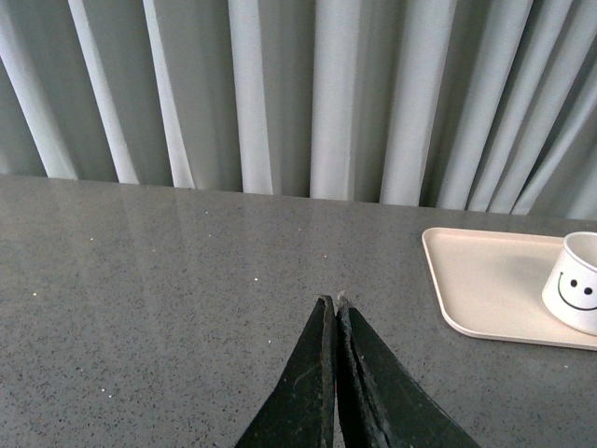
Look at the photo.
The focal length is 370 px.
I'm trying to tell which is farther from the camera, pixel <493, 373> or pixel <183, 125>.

pixel <183, 125>

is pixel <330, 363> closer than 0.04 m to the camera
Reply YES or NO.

NO

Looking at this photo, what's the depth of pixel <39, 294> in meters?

0.456

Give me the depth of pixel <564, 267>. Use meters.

0.411

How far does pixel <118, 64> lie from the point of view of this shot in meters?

0.603

